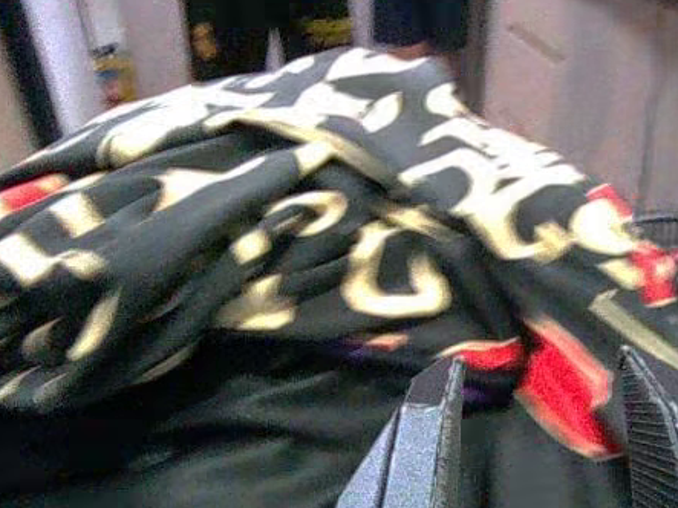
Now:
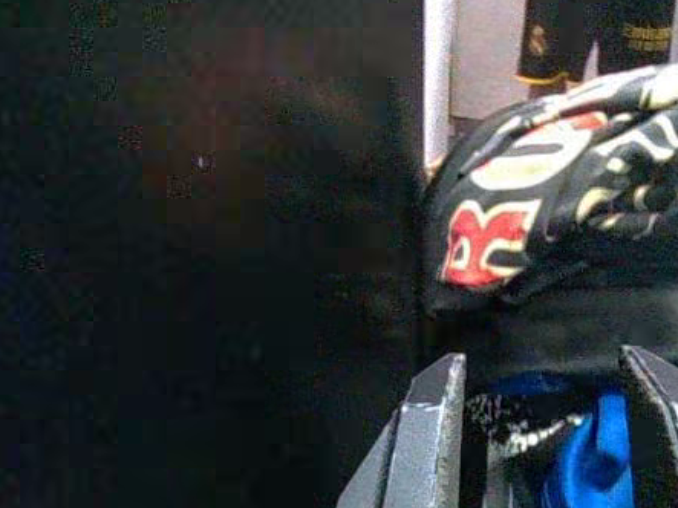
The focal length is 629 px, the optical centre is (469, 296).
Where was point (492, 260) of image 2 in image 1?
out of view
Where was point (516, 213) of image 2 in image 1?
out of view
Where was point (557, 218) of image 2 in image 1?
out of view
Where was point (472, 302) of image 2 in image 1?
out of view
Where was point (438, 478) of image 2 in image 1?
on the gripper
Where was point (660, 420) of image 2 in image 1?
on the gripper
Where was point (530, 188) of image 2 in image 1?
out of view
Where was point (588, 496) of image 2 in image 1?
out of view
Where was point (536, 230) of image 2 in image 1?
out of view
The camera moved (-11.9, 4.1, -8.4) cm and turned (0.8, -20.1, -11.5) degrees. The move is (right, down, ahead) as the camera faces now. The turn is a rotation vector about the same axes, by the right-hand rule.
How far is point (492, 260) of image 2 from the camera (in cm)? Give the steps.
In image 1: out of view, so can't triangulate
Depth by eye ~ 29.3 cm
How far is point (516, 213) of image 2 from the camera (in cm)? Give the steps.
In image 1: out of view, so can't triangulate
Depth by eye ~ 28.8 cm
